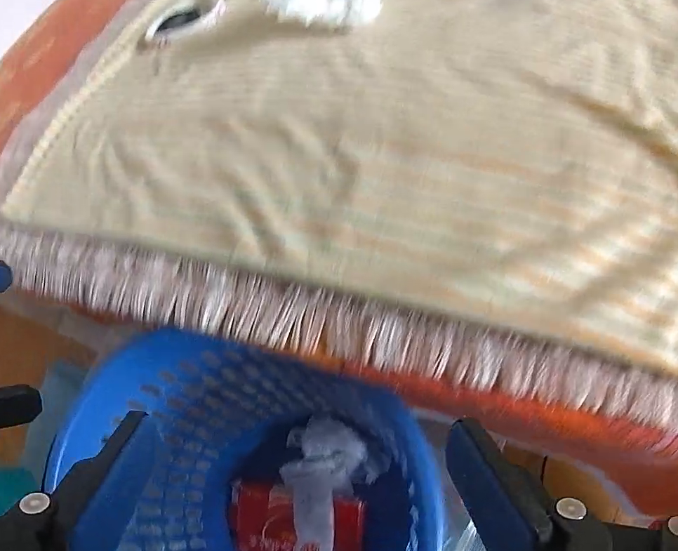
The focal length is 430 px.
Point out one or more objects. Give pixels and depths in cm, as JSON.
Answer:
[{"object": "crumpled white tissue", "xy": [330, 446], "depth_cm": 39.1}, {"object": "fringe", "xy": [371, 334], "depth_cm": 17.0}, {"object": "red packet", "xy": [266, 521], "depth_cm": 38.0}]

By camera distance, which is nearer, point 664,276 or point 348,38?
point 664,276

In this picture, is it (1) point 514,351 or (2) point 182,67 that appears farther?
(2) point 182,67

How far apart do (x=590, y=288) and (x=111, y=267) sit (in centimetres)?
23.3

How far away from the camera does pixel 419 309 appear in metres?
0.167

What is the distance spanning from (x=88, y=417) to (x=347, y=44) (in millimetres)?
300

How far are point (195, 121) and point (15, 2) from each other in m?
0.868

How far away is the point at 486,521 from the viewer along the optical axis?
8.0 cm

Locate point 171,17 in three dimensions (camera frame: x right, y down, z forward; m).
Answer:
(-0.142, -0.233, 0.315)

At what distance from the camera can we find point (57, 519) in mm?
57

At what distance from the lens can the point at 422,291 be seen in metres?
0.167

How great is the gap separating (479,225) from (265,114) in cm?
13.5

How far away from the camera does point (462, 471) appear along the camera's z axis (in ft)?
0.322

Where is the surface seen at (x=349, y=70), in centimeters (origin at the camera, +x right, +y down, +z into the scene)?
(0.8, -12.1, 23.5)

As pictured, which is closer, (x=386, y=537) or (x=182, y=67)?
(x=182, y=67)

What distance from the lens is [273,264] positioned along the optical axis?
18.6cm

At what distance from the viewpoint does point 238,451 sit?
1.367ft

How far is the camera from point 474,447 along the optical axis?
9.4 cm
